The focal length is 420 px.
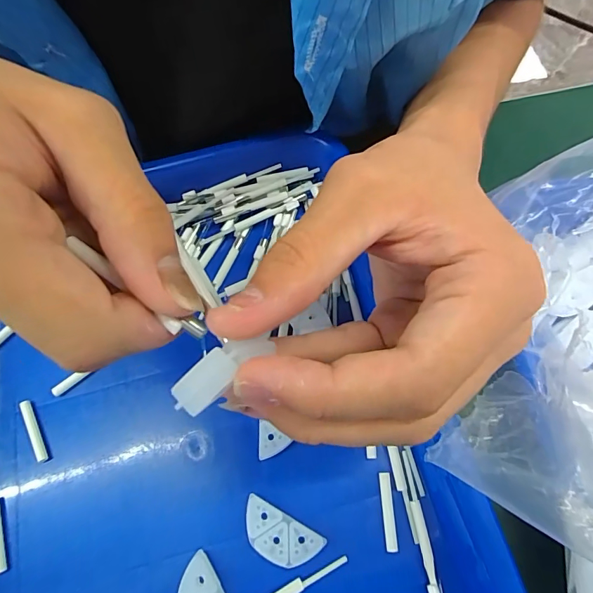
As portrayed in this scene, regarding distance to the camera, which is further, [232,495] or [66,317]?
[232,495]

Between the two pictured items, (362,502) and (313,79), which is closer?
(313,79)

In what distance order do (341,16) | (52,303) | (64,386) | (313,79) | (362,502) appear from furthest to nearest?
1. (64,386)
2. (362,502)
3. (313,79)
4. (341,16)
5. (52,303)

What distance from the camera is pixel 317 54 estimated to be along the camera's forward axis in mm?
165

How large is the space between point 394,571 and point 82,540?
0.147m

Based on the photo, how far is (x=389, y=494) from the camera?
0.201 m

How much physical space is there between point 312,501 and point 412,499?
0.048 m

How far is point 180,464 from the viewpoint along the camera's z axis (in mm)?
213

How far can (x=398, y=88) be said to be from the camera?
8.81 inches

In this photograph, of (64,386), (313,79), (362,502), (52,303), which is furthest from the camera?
(64,386)

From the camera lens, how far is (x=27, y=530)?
7.98 inches

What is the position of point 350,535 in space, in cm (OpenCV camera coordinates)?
(2.5, 11.3, 19.6)

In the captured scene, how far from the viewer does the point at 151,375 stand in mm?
229

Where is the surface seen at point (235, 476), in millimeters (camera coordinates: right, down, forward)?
(-31, 90, 207)

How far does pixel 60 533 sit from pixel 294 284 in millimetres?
187

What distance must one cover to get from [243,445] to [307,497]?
0.040 meters

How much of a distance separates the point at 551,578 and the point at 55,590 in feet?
0.701

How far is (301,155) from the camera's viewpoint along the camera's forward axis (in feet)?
0.847

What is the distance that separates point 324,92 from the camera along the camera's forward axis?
0.188 metres

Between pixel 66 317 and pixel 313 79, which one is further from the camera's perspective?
pixel 313 79

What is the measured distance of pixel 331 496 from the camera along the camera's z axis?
204 mm

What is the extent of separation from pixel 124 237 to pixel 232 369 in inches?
1.77

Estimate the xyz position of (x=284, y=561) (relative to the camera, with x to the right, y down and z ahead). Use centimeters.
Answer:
(-0.6, 12.0, 18.7)
